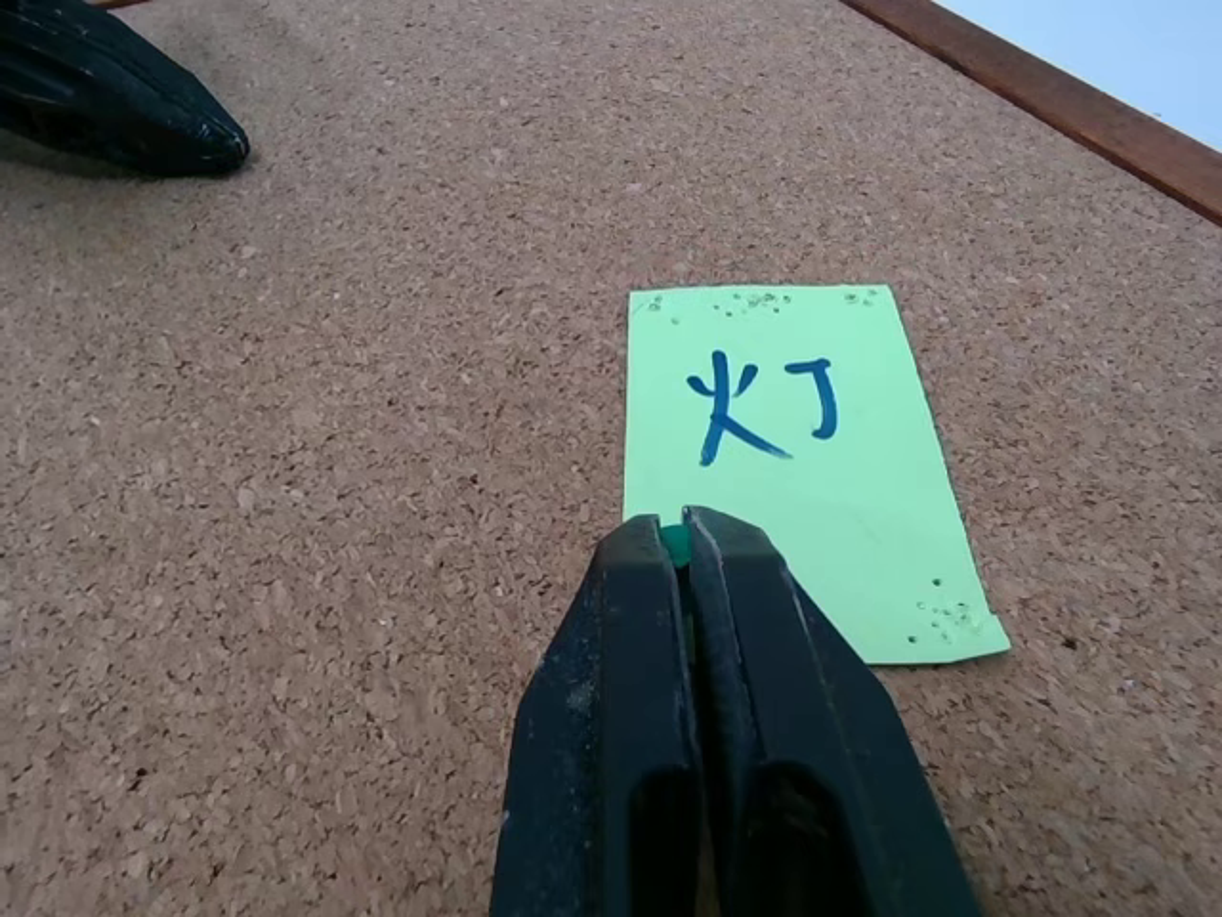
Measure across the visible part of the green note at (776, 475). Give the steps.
Physical span ≈ 5.0 cm
Edge pixels: (625, 475), (946, 475)
Span in the image = 946 - 625 = 321 px
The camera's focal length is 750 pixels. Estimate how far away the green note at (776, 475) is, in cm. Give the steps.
Depth = focal length * physical span / span in the image = 750 * 5.0 / 321 = 11.7 cm
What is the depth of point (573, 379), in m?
0.132
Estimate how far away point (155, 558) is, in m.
0.114
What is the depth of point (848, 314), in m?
0.138
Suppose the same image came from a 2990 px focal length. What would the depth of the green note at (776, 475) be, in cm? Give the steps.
Depth = focal length * physical span / span in the image = 2990 * 5.0 / 321 = 46.6 cm
